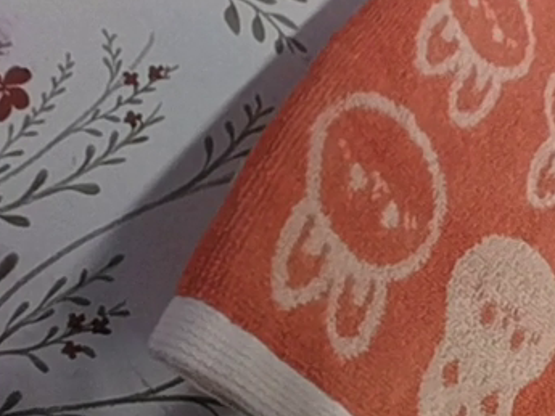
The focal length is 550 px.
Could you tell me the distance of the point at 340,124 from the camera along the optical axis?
0.434 feet

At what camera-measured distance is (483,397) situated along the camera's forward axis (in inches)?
5.73

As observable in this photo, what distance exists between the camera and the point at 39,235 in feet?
0.384

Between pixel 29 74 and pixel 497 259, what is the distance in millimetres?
137

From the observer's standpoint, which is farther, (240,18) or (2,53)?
(240,18)

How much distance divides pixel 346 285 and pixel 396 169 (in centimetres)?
3.5

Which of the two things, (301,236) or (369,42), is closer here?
(301,236)

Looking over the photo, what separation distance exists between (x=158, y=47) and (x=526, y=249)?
0.123 metres

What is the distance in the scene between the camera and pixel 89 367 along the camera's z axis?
0.384ft

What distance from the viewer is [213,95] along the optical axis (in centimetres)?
13.6

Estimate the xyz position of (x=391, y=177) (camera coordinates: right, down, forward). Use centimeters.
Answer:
(3.0, -0.8, 14.0)

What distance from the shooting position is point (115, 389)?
0.118 metres

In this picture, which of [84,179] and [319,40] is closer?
[84,179]

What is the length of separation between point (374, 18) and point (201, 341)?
0.319ft

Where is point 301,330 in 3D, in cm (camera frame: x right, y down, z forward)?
(0.5, 2.6, 11.5)

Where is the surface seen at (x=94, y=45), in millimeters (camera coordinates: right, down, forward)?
(-46, -40, 127)

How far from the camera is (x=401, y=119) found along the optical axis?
14.3 centimetres

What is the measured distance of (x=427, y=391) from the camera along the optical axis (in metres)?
0.136

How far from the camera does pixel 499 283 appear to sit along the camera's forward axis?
152 millimetres

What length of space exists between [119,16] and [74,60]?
0.017 m

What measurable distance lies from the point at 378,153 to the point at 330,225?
2.6cm
